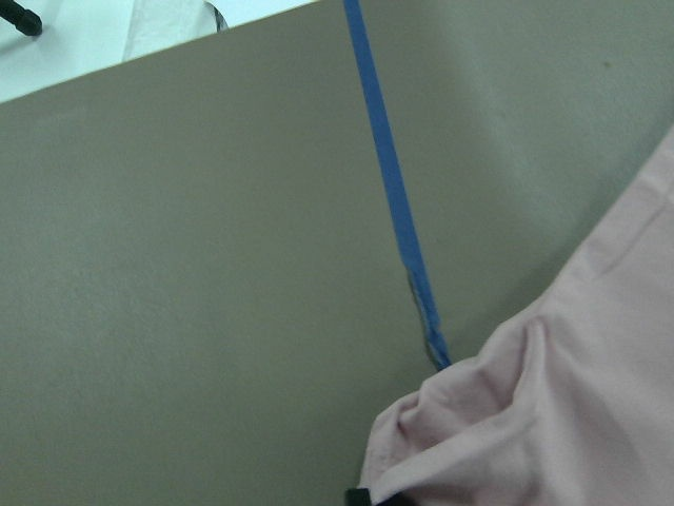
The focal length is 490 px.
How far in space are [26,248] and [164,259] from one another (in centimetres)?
10.1

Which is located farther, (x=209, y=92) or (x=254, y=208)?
(x=209, y=92)

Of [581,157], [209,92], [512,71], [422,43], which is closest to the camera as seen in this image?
[581,157]

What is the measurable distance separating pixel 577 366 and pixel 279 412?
0.417 ft

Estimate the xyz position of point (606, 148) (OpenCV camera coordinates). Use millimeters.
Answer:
(129, -52, 235)

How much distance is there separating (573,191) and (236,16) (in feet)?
1.352

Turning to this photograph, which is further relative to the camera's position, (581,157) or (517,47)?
(517,47)

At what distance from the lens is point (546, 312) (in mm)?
202

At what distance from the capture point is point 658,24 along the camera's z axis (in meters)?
0.257

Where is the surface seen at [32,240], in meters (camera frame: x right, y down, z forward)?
(-0.190, -0.009, 0.304)

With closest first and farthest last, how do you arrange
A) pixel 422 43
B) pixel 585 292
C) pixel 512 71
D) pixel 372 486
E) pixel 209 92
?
pixel 372 486 < pixel 585 292 < pixel 512 71 < pixel 422 43 < pixel 209 92

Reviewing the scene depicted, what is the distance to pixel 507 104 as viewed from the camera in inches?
10.18

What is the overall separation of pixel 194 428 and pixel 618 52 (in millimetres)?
286

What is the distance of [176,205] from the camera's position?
0.942ft

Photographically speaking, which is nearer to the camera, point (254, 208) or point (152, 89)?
point (254, 208)

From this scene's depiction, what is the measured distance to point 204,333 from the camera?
9.74 inches

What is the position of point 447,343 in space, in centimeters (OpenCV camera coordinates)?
(4.8, 3.8, 21.5)

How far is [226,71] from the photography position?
32.3 cm

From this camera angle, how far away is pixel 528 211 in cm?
23.1

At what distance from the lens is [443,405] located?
0.637 ft

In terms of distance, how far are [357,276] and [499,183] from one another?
0.274 feet

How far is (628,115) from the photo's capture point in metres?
0.239

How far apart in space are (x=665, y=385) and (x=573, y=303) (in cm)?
4.4
